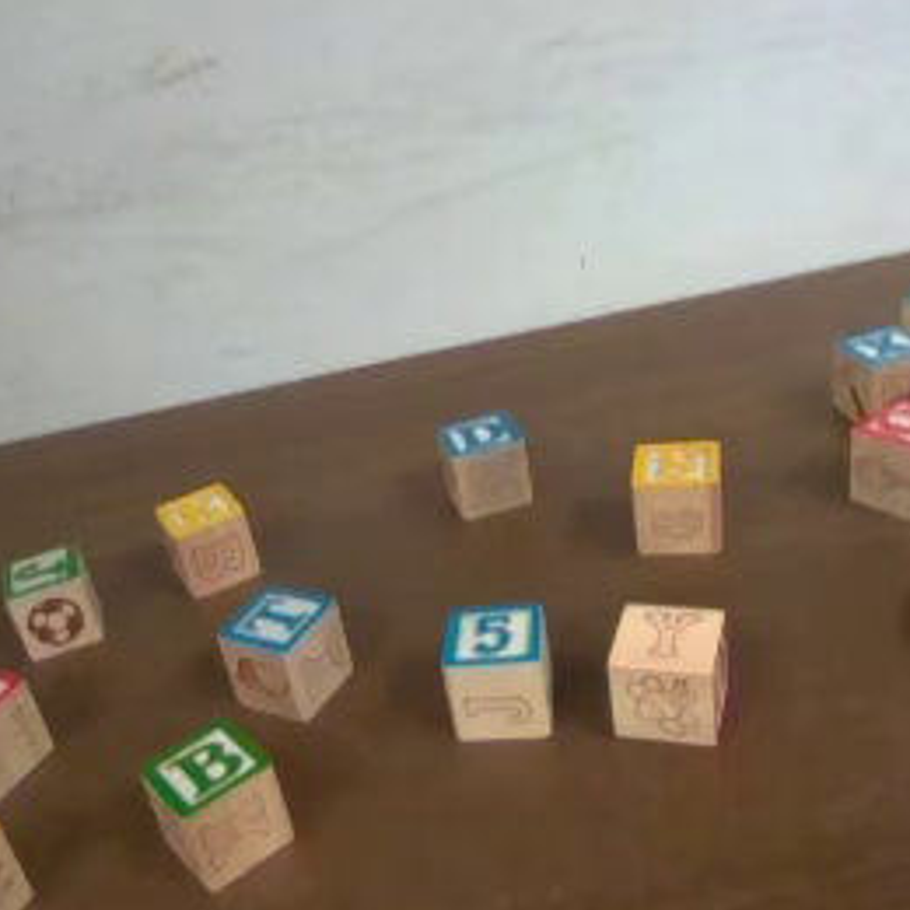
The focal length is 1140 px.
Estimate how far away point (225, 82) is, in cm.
54.6
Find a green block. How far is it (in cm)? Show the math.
Pixel: (218, 757)
Opposite edges: (163, 794), (249, 740)
Span in the image = √((249 - 163)² + (794 - 740)²) = 102 px
True span ≈ 2.8 cm
Distance from the camera = focal length · true span / span in the image = 1140 · 2.8 / 102 = 31.3 cm
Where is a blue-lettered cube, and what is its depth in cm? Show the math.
Pixel: (498, 635)
Opposite edges: (493, 605), (502, 738)
Span in the image = √((502 - 493)² + (738 - 605)²) = 133 px
True span ≈ 4.1 cm
Distance from the camera = focal length · true span / span in the image = 1140 · 4.1 / 133 = 35.1 cm
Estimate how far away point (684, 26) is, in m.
0.550
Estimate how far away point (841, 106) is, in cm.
57.5
